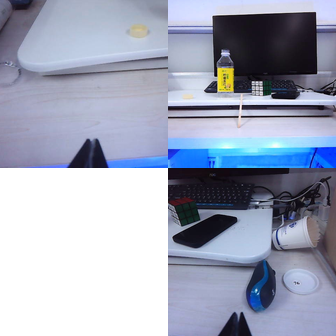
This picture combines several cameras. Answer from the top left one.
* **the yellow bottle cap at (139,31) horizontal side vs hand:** right
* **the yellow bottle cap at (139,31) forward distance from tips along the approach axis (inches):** 10.6
